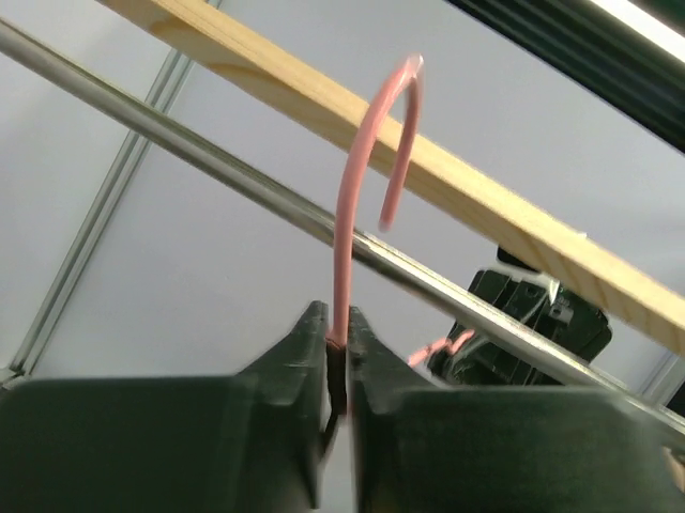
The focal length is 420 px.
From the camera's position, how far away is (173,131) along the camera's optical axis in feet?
0.430

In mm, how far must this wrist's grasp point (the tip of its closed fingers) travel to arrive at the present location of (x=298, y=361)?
60

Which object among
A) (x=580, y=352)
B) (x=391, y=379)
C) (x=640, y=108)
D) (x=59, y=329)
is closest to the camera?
(x=391, y=379)

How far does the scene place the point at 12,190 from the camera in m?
0.552

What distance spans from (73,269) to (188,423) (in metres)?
0.871

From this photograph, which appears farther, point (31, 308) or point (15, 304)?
point (31, 308)

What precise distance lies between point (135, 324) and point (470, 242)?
0.643m

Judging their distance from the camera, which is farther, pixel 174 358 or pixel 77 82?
pixel 174 358

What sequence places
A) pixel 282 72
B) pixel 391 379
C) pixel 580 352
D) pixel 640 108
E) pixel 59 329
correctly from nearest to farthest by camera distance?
pixel 391 379 < pixel 282 72 < pixel 580 352 < pixel 640 108 < pixel 59 329

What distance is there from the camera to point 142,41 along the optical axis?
63.6 centimetres

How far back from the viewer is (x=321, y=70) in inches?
27.92

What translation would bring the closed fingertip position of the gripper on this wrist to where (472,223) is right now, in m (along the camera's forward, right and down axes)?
(-0.014, 0.044, -0.031)

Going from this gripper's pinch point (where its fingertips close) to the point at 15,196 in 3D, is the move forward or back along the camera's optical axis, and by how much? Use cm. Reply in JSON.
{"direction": "forward", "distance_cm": 41.3}

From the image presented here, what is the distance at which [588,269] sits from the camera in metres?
0.132

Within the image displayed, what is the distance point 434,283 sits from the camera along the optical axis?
0.140 meters

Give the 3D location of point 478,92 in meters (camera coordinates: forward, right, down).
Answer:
(0.705, 0.229, -0.286)

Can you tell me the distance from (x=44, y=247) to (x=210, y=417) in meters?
0.801

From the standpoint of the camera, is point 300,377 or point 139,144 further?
point 139,144

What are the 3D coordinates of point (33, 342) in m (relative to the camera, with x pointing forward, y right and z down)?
(0.774, -0.583, 0.154)

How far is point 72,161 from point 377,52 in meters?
0.517

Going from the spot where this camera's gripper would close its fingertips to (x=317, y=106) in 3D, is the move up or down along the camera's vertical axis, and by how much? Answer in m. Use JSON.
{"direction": "up", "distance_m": 0.065}

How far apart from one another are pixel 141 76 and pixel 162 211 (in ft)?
0.746

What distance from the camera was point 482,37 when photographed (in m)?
0.694

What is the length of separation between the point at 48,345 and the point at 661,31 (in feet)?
3.954

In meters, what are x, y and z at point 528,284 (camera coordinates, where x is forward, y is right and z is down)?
(0.322, 0.143, 0.019)

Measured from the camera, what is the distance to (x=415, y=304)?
2.486 ft

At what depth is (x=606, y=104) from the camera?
69.5cm
